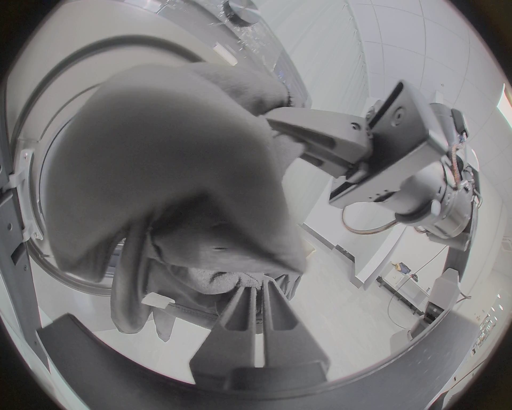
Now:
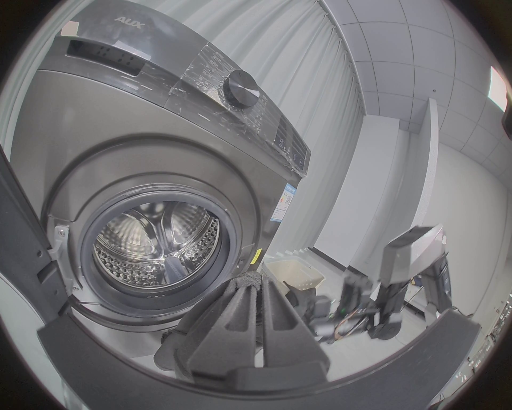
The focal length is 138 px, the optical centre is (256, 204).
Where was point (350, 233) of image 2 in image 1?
[341, 212]
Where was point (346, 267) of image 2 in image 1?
[334, 246]
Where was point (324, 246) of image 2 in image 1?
[315, 223]
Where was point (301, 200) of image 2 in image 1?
[295, 172]
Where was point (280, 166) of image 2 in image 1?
hidden
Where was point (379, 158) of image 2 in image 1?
hidden
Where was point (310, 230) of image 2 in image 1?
[301, 204]
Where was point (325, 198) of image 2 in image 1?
[319, 174]
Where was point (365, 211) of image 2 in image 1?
hidden
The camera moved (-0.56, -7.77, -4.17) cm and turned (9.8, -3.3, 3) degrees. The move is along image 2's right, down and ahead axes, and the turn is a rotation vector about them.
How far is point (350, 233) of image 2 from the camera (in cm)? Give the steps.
Same point in image 1: (341, 212)
Lens distortion: too large to triangulate
Depth by eye ≈ 196.7 cm
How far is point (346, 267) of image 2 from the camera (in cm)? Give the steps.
Same point in image 1: (334, 246)
Lens distortion: too large to triangulate
Depth by eye ≈ 189.8 cm
